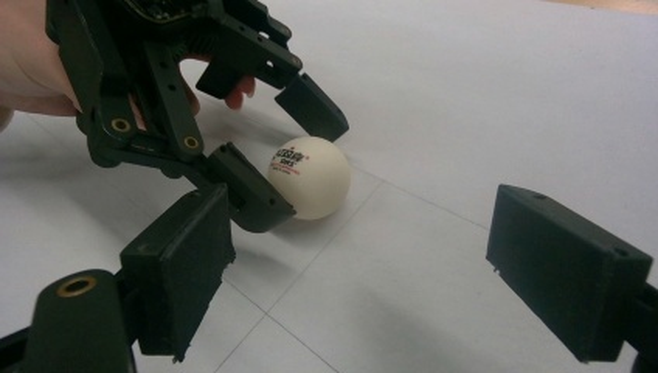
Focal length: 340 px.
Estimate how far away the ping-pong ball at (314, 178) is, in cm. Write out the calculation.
Real size ~ 3.7 cm
Endpoints: (288, 143), (336, 208)
Apparent size = sqrt((336 - 288)**2 + (208 - 143)**2) = 81 px
Distance = focal length * real size / apparent size = 340 * 3.7 / 81 = 15.5 cm
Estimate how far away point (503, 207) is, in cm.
8.6
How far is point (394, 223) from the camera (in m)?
0.167
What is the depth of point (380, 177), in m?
0.189
